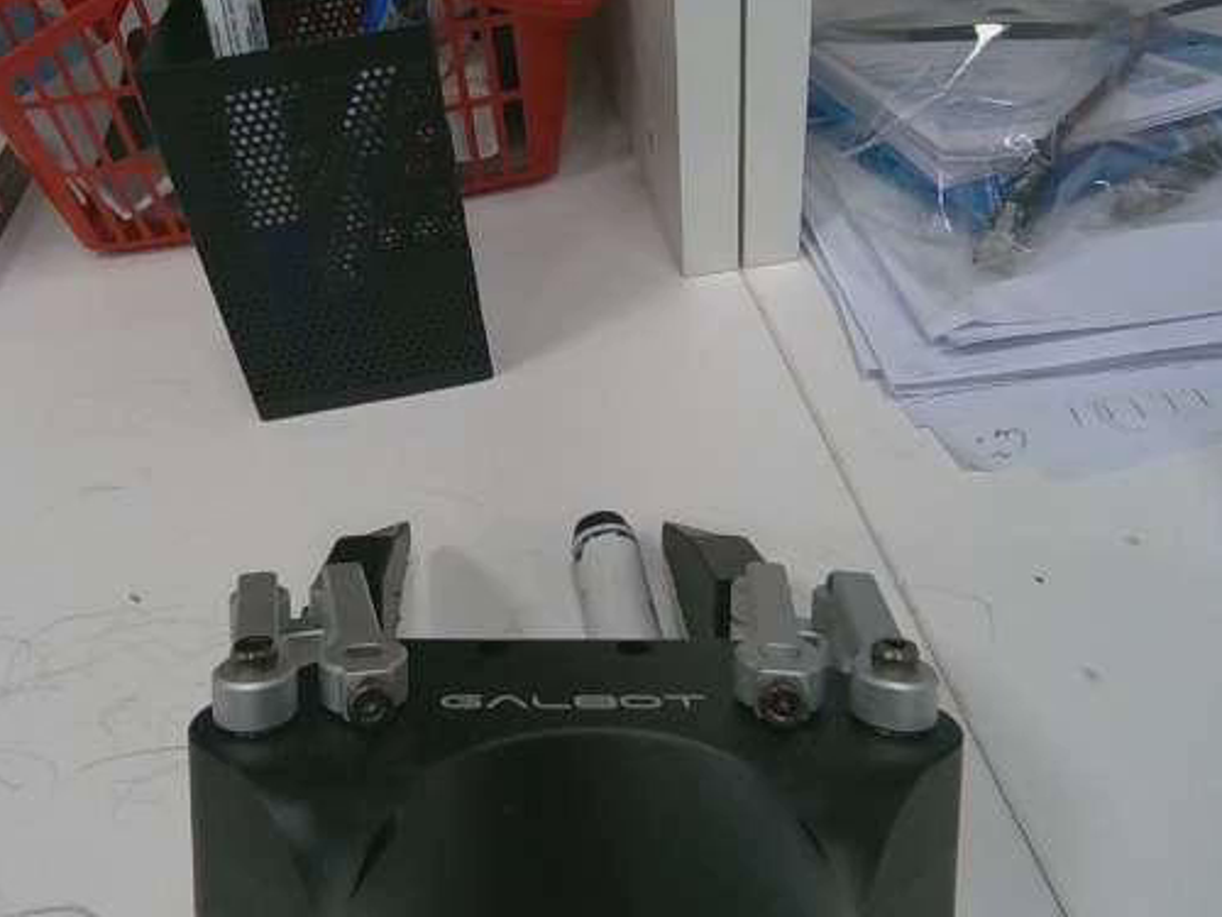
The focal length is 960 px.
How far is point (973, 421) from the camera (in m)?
0.25
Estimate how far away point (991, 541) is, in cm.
21.8
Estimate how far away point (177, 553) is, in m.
0.25
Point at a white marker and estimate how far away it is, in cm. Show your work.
Position in the image: (609, 568)
Opposite edges: (578, 588), (645, 571)
Apparent span = sqrt((645 - 578)^2 + (588 - 571)^2) = 69 px
Real span ≈ 1.5 cm
Distance from the camera = focal length * real span / apparent span = 960 * 1.5 / 69 = 20.9 cm
